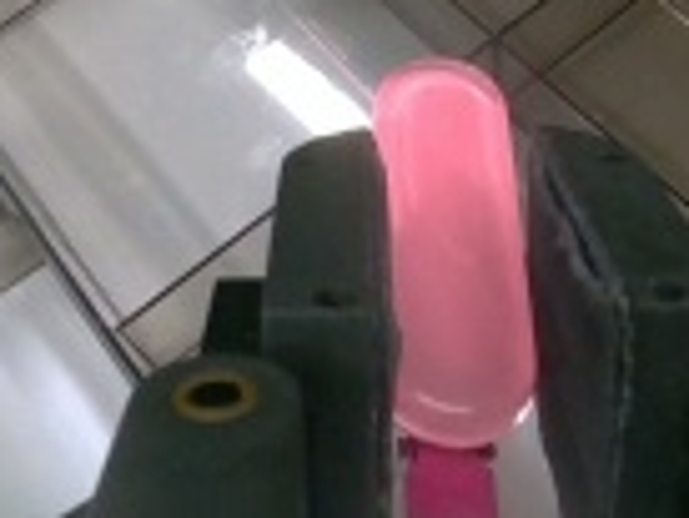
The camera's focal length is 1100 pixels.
How much distance lies between the pink capped tube at x=455, y=259 and the spot at pixel x=616, y=208, point to point? Reply in plain English. -> Around 14 mm.
please estimate depth for the pink capped tube at x=455, y=259
Reply in plain English. -> Approximately 92 mm.
Roughly how much farther back than the spot at pixel x=651, y=108 is the spot at pixel x=12, y=72? Reply in plain English. -> 24 mm farther.
